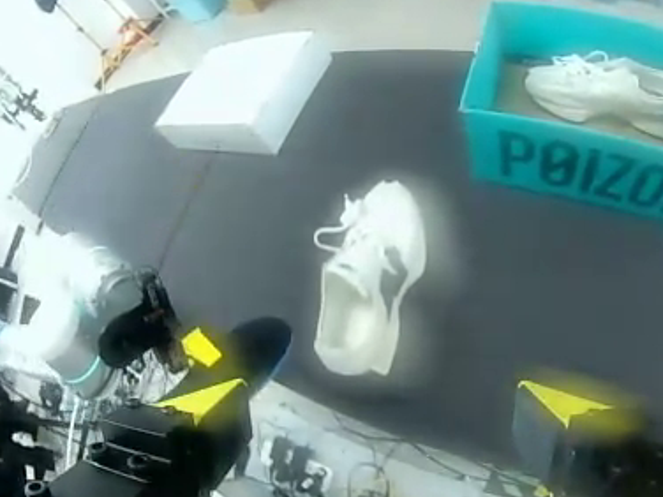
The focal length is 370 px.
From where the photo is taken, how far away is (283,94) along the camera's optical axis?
0.711 m

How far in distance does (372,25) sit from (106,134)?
1685 mm

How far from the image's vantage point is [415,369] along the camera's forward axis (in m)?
0.477

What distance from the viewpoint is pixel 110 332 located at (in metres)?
0.362

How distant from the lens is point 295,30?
2.382m

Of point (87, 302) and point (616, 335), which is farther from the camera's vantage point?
point (87, 302)

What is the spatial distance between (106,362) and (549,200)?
2.071 feet

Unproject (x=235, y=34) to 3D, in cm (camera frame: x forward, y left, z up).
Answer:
(277.7, 89.3, 183.4)

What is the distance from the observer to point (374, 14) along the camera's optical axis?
2093mm

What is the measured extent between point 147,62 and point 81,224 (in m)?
3.463

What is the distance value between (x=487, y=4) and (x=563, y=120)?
72.98 inches

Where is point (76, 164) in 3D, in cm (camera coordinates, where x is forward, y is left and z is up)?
(132.2, 112.9, 35.9)

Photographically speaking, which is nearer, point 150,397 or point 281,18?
point 150,397

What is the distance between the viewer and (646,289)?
370 millimetres

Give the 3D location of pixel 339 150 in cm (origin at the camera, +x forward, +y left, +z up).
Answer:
(67.8, -1.2, 18.2)

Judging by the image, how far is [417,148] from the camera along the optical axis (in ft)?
1.999

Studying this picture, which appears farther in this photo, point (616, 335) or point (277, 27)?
point (277, 27)

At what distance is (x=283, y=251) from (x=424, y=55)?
49.7 centimetres

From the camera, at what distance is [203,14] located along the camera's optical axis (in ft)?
10.521

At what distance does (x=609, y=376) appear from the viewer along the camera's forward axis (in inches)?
14.09

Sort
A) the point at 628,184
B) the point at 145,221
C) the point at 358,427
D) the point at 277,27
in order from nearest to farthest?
the point at 628,184 → the point at 145,221 → the point at 358,427 → the point at 277,27

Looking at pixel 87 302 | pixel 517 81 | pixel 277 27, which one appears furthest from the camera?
pixel 277 27

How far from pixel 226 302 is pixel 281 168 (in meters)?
0.278
